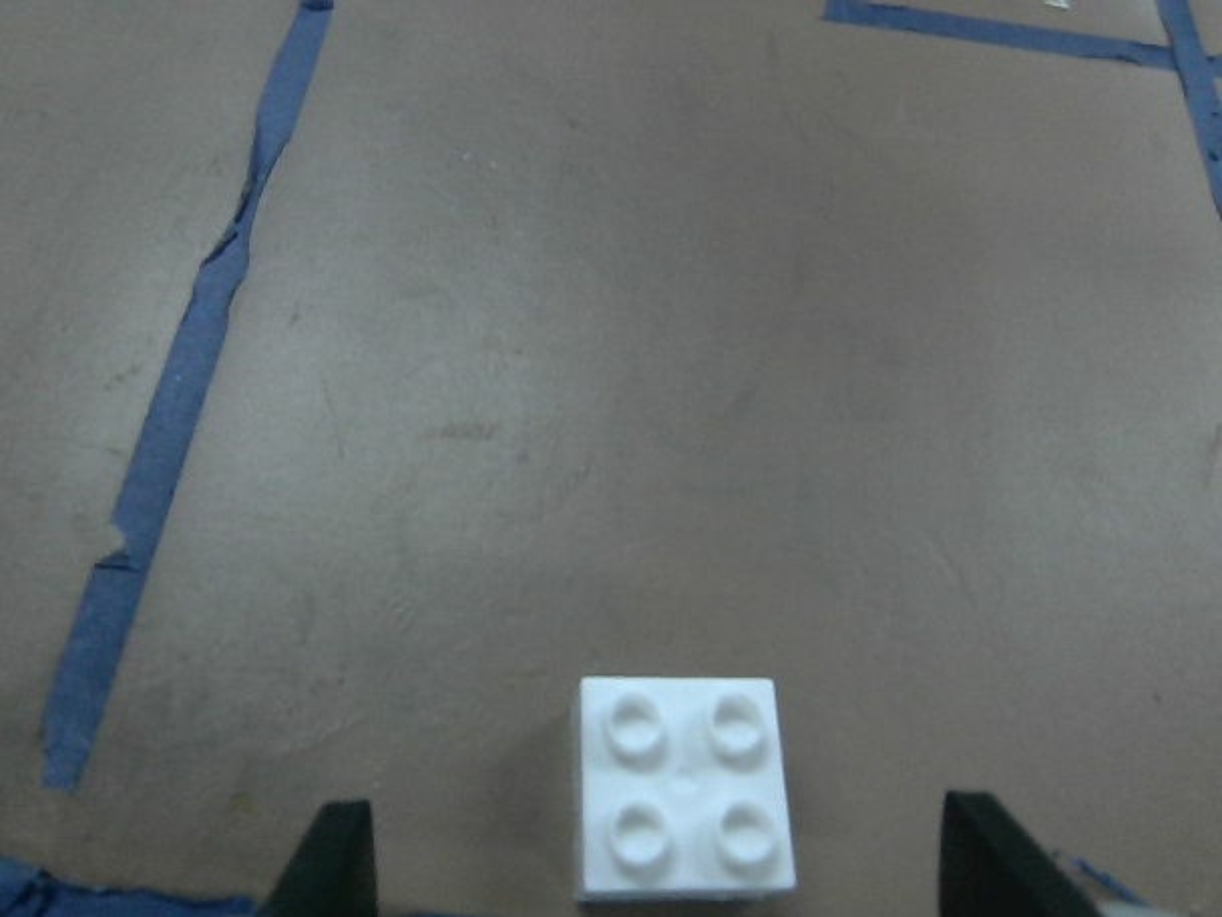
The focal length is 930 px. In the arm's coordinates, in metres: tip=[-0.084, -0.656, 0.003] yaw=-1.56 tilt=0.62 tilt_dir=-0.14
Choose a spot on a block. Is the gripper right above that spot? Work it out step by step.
Block: pixel (684, 805)
Where the gripper would land: (651, 819)
Gap right in the image ≈ 0.002 m
Gap up in the image ≈ -0.001 m
Image right, in the arm's axes = (cos(yaw), sin(yaw)) = (cos(-1.56), sin(-1.56)) = (0.011, -1.000)
Image up, in the arm's axes = (-sin(yaw), cos(yaw)) = (1.000, 0.011)
Move = gap right * image right + gap up * image up = 0.002 * (0.011, -1.000) + (-0.001) * (1.000, 0.011) = (-0.001, -0.002) m
New position = tip + move = (-0.084, -0.656) + (-0.001, -0.002) = (-0.085, -0.658) m
Distance to move = sqrt((-0.001)^2 + (-0.002)^2) = 0.002 m
Lined up (within 0.02 m)? 0.002 < 0.02, so yes
